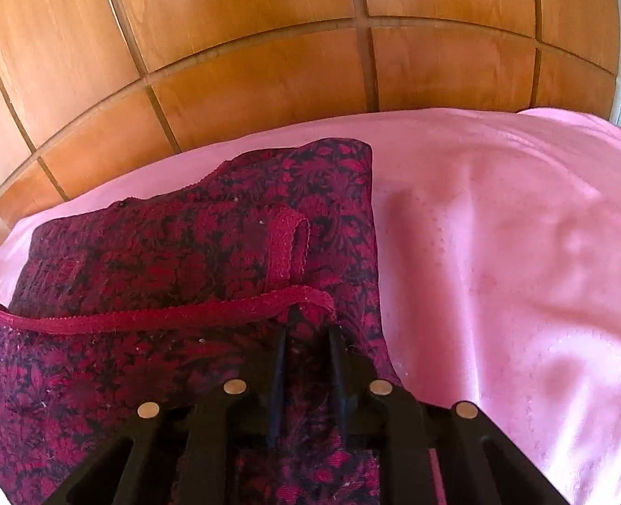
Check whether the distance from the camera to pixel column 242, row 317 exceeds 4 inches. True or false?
true
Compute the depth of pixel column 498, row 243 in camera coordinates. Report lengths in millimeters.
Around 196 millimeters.
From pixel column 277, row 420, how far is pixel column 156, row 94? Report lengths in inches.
Close to 22.6 inches.
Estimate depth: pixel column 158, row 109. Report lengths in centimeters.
Roughly 45.0 centimeters from the viewpoint.
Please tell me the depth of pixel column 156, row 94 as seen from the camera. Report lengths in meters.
The depth is 0.426 meters.
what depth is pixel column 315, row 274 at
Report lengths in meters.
Estimated at 0.138 meters.
